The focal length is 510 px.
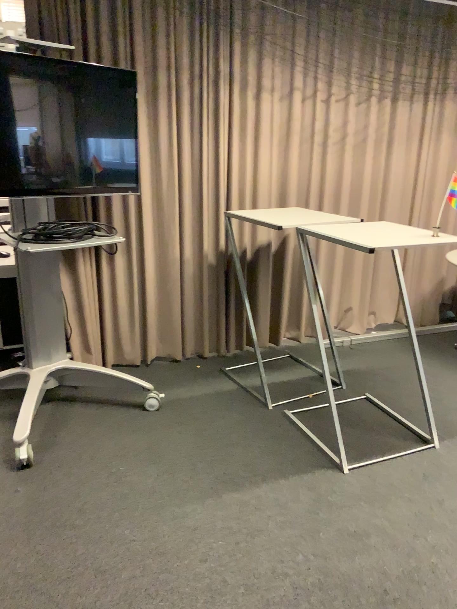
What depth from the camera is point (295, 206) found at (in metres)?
3.54

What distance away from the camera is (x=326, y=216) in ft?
8.77

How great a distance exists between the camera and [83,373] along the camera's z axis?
9.81ft

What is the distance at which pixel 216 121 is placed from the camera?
3.25 metres

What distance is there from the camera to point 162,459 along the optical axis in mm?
2502

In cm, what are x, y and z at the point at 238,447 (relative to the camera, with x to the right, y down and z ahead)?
(5, 77, 261)

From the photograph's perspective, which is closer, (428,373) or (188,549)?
(188,549)

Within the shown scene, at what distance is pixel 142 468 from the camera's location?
2422 mm

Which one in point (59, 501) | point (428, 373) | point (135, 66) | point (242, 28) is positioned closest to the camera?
point (59, 501)

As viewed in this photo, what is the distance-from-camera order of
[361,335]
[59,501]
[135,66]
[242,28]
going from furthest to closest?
[361,335] → [242,28] → [135,66] → [59,501]

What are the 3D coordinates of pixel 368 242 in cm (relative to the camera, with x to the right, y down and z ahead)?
(65, -25, 233)

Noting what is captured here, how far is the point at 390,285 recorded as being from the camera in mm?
4207

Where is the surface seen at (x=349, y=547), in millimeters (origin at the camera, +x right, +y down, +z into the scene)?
(476, 971, 1972)

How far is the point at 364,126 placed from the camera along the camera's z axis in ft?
12.0

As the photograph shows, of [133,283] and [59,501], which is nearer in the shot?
[59,501]

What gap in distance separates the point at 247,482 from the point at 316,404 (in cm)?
84

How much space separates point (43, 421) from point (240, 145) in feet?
6.88

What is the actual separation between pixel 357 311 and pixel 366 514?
87.2 inches

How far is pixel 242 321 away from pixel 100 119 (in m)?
1.73

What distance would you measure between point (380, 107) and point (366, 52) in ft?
1.28

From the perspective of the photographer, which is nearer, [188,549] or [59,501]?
[188,549]

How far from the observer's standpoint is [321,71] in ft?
11.2

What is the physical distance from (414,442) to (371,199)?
192 cm
